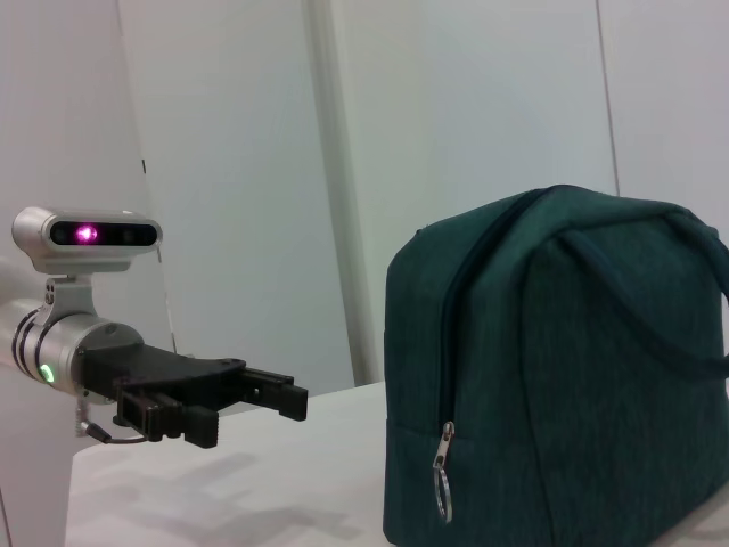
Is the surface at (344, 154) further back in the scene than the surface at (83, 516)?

Yes.

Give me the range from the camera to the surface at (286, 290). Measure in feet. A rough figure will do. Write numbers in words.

Four feet.

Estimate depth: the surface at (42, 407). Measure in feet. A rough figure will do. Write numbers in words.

Four feet.

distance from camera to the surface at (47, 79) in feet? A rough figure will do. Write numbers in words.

Four feet.

